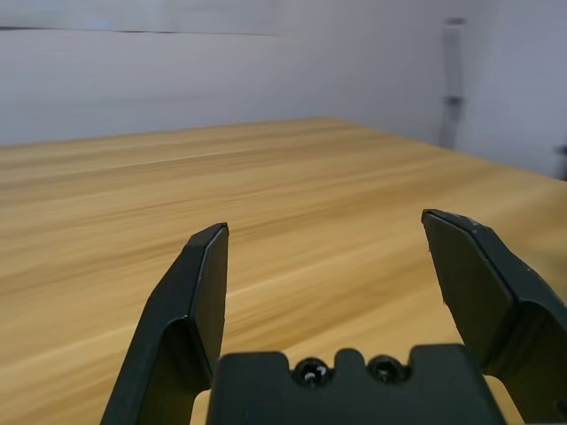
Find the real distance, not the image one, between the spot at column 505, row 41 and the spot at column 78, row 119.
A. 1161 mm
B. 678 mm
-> A.
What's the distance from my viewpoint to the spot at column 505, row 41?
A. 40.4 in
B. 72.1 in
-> A.
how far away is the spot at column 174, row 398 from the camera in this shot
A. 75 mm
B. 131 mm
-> A.
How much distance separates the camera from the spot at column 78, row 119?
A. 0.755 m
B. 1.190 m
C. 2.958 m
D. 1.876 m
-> A.
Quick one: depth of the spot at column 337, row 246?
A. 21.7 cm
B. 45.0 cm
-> B.
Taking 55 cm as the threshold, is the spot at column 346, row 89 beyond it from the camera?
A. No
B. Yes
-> B.
